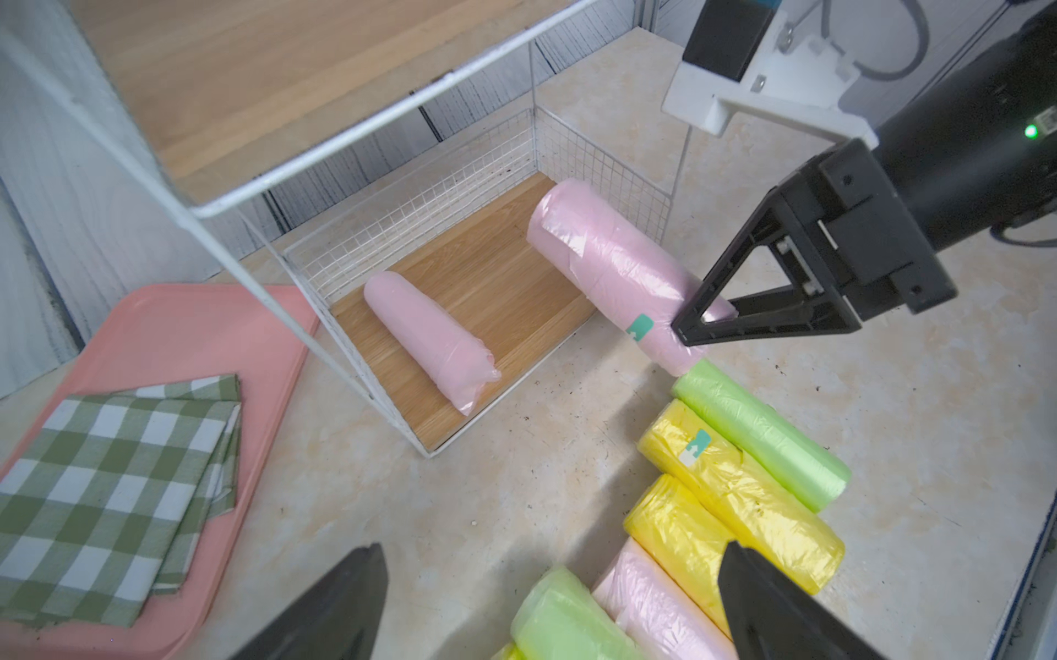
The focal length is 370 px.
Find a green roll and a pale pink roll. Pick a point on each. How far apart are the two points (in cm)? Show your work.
Green roll: pixel (801, 466), depth ≈ 25.8 cm
Pale pink roll: pixel (453, 356), depth ≈ 29.5 cm
Difference across the image ≈ 26.0 cm
Depth difference = 29.5 - 25.8 = 3.7 cm
Total distance = √(difference across the image² + depth difference²) = √(26.0² + 3.7²) = 26.3 cm
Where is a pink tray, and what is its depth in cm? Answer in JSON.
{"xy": [178, 331], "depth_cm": 37.0}
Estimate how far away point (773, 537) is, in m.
0.239
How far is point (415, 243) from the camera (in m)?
0.409
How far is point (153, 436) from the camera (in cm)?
30.6
